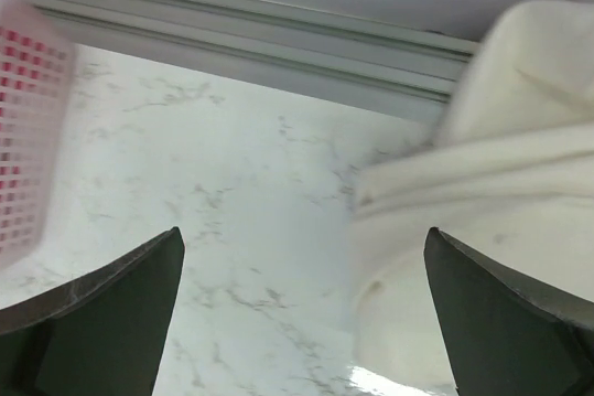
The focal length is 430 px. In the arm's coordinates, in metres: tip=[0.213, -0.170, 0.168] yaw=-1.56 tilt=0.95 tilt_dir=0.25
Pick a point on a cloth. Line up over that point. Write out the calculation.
Cloth: at (541, 170)
Going straight down, the gripper lands at: (360, 225)
Error right in the image ≈ 0.095 m
Error up in the image ≈ 0.029 m
Image right, in the arm's axes = (cos(yaw), sin(yaw)) = (cos(-1.56), sin(-1.56)) = (0.011, -1.000)
Image up, in the arm's axes = (-sin(yaw), cos(yaw)) = (1.000, 0.011)
Move = error right · image right + error up · image up = 0.095 · (0.011, -1.000) + 0.029 · (1.000, 0.011) = (0.030, -0.095) m
New position = tip + move = (0.213, -0.170) + (0.030, -0.095) = (0.243, -0.265) m
Length of the move = √(0.030² + (-0.095)²) = 0.100 m
Lined up before the move (within 0.02 m)? 0.100 ≥ 0.02, so no
